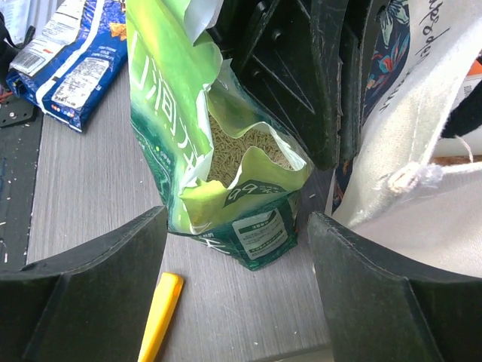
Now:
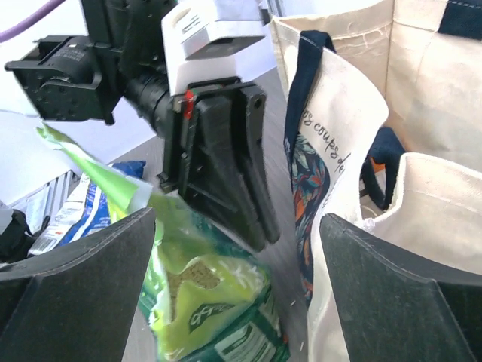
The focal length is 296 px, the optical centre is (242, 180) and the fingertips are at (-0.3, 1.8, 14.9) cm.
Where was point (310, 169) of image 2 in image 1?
[390, 46]
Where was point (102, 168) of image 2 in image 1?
out of view
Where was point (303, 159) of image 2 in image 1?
[388, 30]
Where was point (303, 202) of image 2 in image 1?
[364, 90]
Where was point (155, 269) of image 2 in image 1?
[200, 124]
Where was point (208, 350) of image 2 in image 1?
[226, 226]
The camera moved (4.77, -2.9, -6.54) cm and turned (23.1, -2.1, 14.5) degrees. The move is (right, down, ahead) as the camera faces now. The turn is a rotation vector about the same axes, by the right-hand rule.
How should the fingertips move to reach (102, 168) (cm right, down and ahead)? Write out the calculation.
Match in image 1: out of view, so can't triangulate
Estimated depth ≈ 20.0 cm
Right of the camera = (x - centre x) × depth / focal length = (102 - 242) × 20.0 / 296 = -9.5 cm
Down from the camera = (y - centre y) × depth / focal length = (168 - 180) × 20.0 / 296 = -0.8 cm
From the fingertips = (right, down, depth) - fingertips = (-9.5, -0.8, 20.0) - (-0.3, 1.8, 14.9) = (-9.2, -2.6, 5.1) cm
Would the fingertips close on that exact spot? no
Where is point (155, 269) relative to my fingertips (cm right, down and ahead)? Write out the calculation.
Match in image 1: (200, 124)
Lens distortion: small
Corrected for the turn = (200, 124) rotated by (-23.1, 2.1, -14.5) degrees = (213, 255)
Parallax in x = 213 - 155 = 58 px
Pixels from centre = 213 - 242 = -29 px
Depth = (focal length × move right - pixels from centre × move ahead) / parallax = (296 × 4.77 - (-29) × (-6.54)) / 58 = (1411.92 - 189.66) / 58 = 1222.26 / 58 = 21.1 cm
Right of the camera = (x - centre x) × depth / focal length = (155 - 242) × 21.1 / 296 = -6.2 cm
Down from the camera = (y - centre y) × depth / focal length = (269 - 180) × 21.1 / 296 = 6.3 cm
From the fingertips = (right, down, depth) - fingertips = (-6.2, 6.3, 21.1) - (-0.3, 1.8, 14.9) = (-5.9, 4.5, 6.2) cm
Would the fingertips close on that exact spot? no
